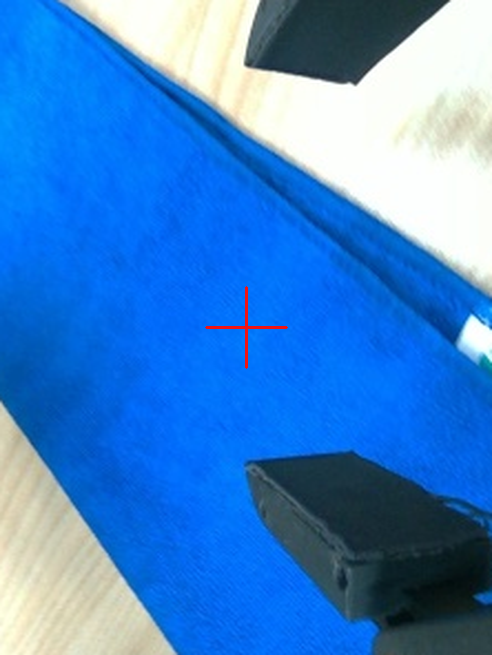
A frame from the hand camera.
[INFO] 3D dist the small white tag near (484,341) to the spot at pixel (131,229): 12 cm
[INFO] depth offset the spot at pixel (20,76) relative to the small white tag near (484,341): 7 cm
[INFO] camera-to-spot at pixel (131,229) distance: 17 cm
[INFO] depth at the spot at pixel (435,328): 12 cm
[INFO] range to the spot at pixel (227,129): 15 cm
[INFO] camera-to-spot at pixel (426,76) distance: 12 cm
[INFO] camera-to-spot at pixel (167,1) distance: 15 cm
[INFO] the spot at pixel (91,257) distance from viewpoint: 18 cm
